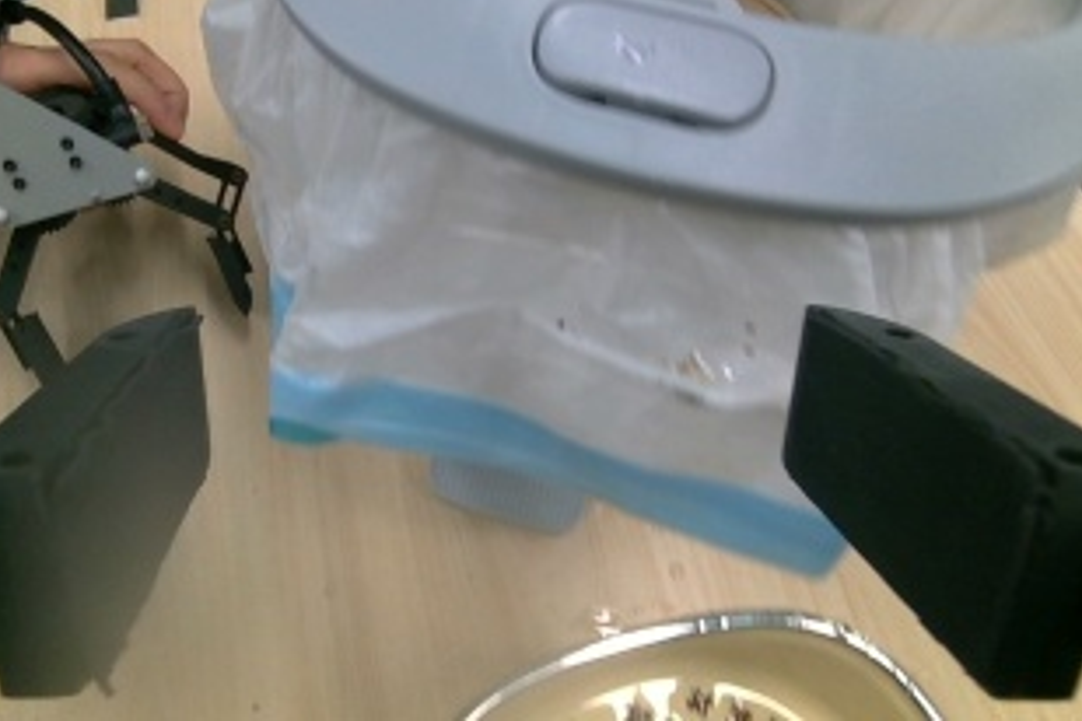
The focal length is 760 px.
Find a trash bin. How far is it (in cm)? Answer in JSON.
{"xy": [709, 75], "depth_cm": 13.1}
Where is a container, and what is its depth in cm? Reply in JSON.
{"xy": [709, 673], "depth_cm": 21.5}
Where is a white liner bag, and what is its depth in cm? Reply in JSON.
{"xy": [530, 302], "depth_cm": 16.4}
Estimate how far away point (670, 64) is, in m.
0.131
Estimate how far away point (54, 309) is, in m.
0.387
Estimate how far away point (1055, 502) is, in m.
0.062
